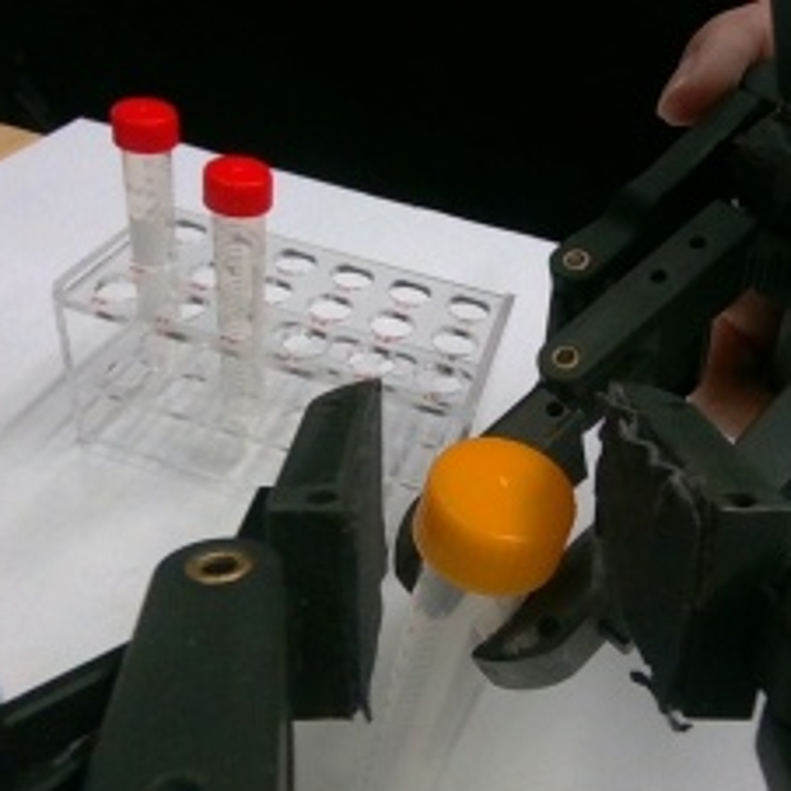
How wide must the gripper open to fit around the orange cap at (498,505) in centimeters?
I'd say 1.9 cm.

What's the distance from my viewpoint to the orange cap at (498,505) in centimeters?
It's 10.0 cm away.

